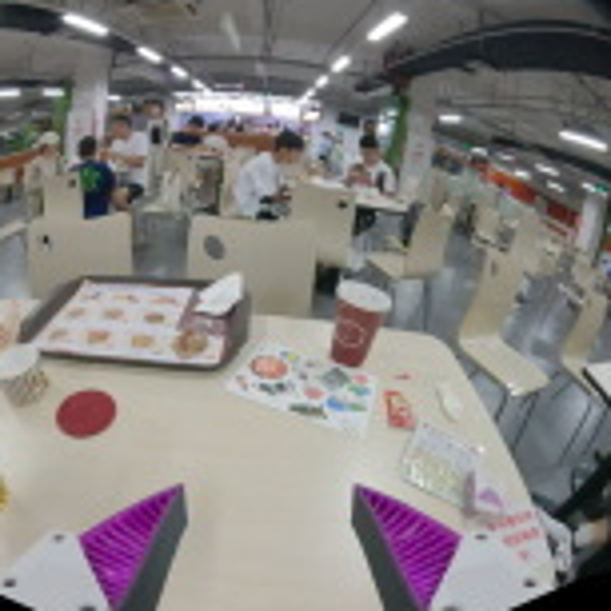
In this photo, does the spot at column 469, row 109 lie less than 540 in from the point the shot was taken from? Return JSON.
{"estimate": true}
Can you tell how far the printed paper placemat @ column 125, row 321 is from the camera, in inches? A rough figure will do. Return JSON.
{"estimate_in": 23}
I need to know which is nearer the camera, the tall red plastic cup @ column 357, row 321 or the pale round-edged table @ column 225, row 477. Return JSON.
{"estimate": "pale round-edged table"}
What's the depth of the flat red round coaster @ column 85, row 417 in this frame, in inches? A rough figure will do. Return JSON.
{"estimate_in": 15}
